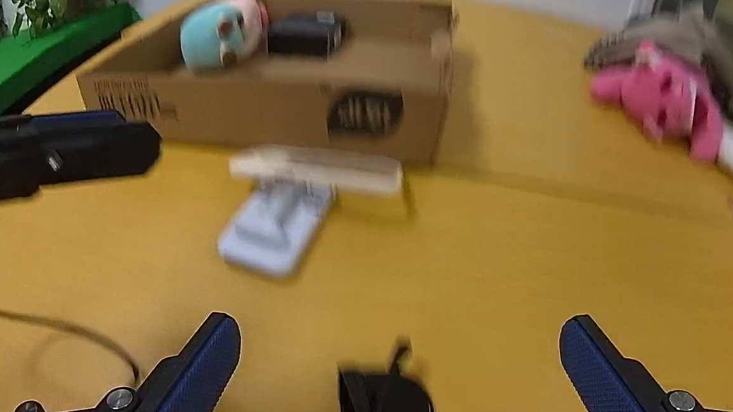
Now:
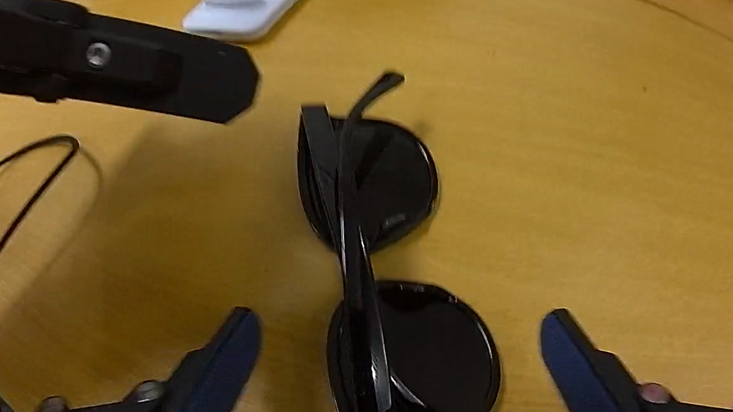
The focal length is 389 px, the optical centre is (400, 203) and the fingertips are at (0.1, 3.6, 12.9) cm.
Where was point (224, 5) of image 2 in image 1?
[253, 238]
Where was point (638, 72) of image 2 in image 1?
[599, 282]
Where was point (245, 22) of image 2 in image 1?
[273, 259]
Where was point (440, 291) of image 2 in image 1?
out of view
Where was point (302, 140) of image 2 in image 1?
[341, 389]
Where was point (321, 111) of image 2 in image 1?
[354, 374]
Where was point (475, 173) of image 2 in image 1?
[464, 407]
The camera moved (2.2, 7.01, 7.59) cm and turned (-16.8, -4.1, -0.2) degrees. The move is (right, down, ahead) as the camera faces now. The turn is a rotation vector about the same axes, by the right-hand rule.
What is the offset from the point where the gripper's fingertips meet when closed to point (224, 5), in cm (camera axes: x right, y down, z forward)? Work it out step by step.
Match in image 1: (253, 238)
Lens distortion: too large to triangulate
Depth by eye ≈ 20.8 cm
Right of the camera ≈ -11.3 cm
Down from the camera ≈ -12.8 cm
Offset = (right, down, depth) − fingertips = (-11.3, -12.8, 20.8) − (0.1, 3.6, 12.9) = (-11.4, -16.4, 7.9) cm
Between the fingers? no
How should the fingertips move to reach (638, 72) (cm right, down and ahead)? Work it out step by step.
Match in image 1: (599, 282)
Lens distortion: too large to triangulate
Depth by eye ≈ 20.4 cm
Right of the camera ≈ 15.2 cm
Down from the camera ≈ -8.4 cm
Offset = (right, down, depth) − fingertips = (15.2, -8.4, 20.4) − (0.1, 3.6, 12.9) = (15.1, -12.0, 7.5) cm
Between the fingers? no
